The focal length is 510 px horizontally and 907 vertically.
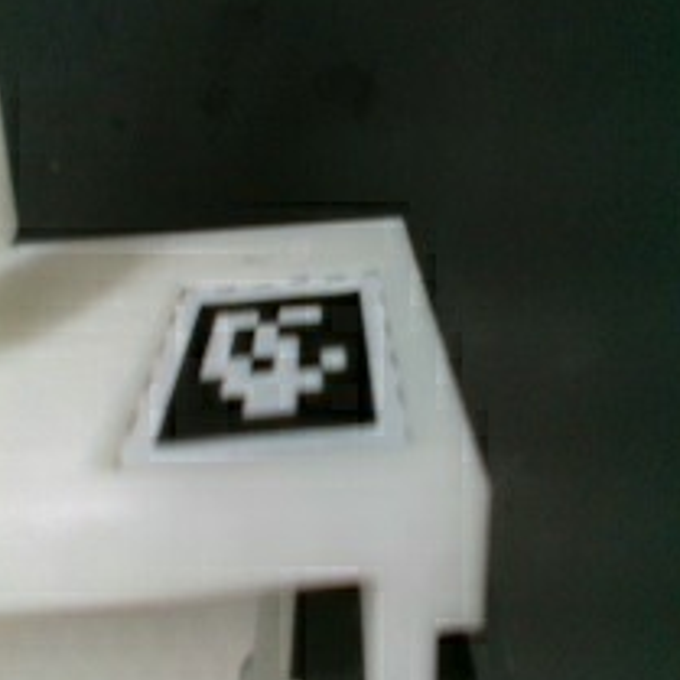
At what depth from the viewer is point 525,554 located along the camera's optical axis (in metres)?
0.156

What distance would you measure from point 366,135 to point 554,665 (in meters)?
0.113

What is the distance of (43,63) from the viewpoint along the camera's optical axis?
0.120 metres

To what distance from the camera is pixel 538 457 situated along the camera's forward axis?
0.149 meters

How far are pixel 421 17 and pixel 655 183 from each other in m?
0.066

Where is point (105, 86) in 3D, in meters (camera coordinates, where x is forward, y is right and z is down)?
(0.122, -0.056, -0.034)

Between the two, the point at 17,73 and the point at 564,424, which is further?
the point at 564,424

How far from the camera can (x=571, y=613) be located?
0.161 meters

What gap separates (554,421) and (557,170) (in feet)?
0.133

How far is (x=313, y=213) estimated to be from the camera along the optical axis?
0.430ft

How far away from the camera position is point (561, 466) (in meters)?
0.150

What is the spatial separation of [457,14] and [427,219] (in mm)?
28

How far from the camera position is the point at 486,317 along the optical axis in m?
0.139

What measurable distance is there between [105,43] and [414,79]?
0.073 m

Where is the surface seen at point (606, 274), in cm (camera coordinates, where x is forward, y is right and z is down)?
(13.7, 7.1, -1.0)

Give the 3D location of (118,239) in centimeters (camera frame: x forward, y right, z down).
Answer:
(12.9, -5.6, -1.4)

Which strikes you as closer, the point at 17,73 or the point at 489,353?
the point at 17,73

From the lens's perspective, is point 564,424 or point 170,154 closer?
point 170,154

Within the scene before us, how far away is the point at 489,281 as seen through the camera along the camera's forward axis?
0.136 metres

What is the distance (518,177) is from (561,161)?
1.1 cm

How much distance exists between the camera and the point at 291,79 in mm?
123
